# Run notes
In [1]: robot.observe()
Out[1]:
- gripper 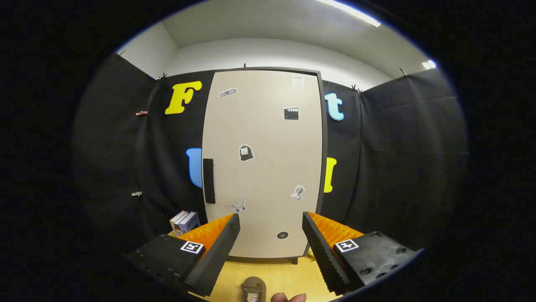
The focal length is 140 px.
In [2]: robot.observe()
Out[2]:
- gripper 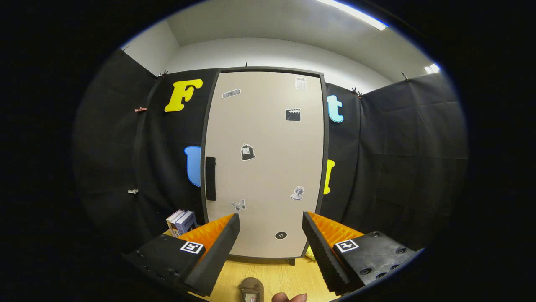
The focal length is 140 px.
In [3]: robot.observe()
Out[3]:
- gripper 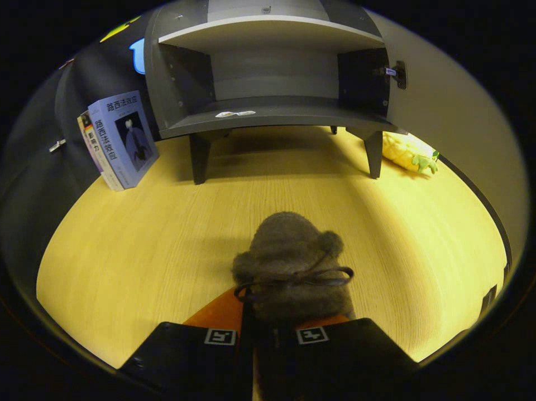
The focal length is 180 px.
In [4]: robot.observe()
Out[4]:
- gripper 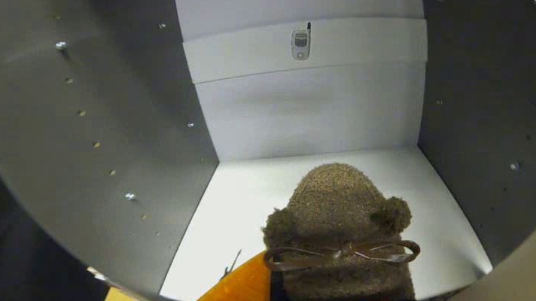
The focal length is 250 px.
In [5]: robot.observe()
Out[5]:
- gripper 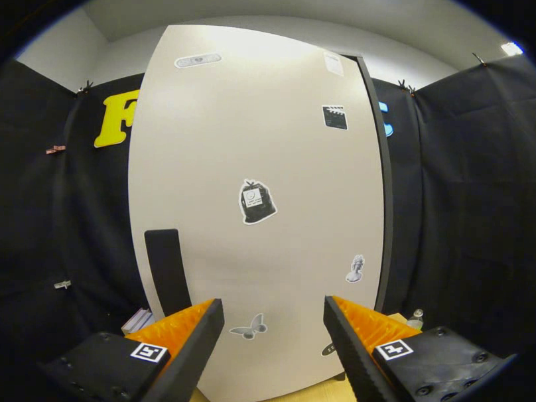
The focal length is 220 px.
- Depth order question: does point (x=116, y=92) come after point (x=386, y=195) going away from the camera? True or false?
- true
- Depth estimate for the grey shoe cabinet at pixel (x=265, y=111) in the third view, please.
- 22 cm
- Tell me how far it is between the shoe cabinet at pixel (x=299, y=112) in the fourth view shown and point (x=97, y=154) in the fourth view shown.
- 27 cm
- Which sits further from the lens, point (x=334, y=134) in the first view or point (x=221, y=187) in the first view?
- point (x=334, y=134) in the first view
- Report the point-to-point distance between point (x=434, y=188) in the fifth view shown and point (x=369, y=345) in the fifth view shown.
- 104 cm
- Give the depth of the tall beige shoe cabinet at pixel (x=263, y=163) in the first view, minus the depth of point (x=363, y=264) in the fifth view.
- 7 cm
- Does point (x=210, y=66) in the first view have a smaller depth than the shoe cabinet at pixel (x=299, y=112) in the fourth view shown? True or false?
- false
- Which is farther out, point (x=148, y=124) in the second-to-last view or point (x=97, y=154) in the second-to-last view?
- point (x=148, y=124) in the second-to-last view
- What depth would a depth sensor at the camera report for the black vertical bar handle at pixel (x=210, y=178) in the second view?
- 36 cm
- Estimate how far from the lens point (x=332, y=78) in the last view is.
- 29 cm
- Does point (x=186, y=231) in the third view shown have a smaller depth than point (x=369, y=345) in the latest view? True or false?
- false
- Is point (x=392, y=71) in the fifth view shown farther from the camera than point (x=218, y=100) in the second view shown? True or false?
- true
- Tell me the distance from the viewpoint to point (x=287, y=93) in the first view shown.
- 37 cm
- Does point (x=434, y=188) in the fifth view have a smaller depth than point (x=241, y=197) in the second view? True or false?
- false
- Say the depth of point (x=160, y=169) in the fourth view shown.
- 26 cm
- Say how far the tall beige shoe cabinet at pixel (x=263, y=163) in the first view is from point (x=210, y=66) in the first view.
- 109 cm
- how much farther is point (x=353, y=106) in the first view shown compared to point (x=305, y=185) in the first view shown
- 54 cm
